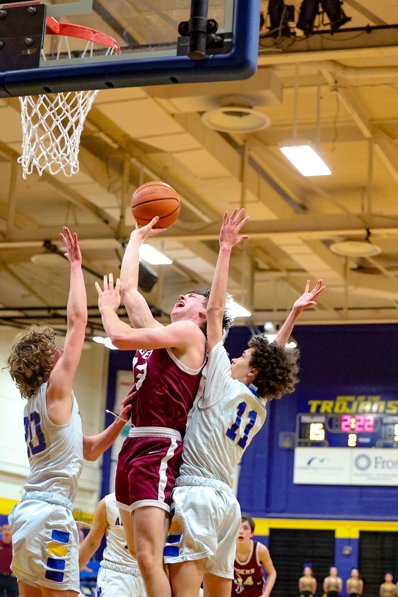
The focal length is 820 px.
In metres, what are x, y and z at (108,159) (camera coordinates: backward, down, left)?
(-12.95, -2.19, 1.43)

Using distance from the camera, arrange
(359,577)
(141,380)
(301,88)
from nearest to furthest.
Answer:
(141,380) < (301,88) < (359,577)

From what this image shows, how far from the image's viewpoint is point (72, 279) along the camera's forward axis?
4.60 m

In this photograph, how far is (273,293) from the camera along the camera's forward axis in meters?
19.3

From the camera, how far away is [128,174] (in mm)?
12383

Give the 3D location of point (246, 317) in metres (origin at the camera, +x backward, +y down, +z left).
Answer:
(-17.28, 0.39, -1.00)

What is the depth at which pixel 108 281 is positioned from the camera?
470 centimetres

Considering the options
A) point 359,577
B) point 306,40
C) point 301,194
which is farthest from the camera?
point 359,577

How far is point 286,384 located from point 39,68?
214 centimetres

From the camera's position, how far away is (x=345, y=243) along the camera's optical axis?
1280cm

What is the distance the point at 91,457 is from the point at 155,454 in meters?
1.11

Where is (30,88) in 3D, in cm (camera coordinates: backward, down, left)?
(-429, -110, 88)

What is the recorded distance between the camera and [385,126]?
39.3ft

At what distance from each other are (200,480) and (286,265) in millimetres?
13641

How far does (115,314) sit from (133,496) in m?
0.93

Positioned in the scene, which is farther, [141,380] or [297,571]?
[297,571]

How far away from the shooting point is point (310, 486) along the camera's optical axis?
18.5 meters

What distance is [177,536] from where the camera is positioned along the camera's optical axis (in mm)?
3926

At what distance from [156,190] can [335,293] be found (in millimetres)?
13811

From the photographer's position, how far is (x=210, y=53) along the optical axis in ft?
12.8

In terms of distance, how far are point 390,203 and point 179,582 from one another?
37.7 ft

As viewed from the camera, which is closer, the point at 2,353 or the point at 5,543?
the point at 5,543

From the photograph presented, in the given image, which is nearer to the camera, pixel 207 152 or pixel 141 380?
pixel 141 380
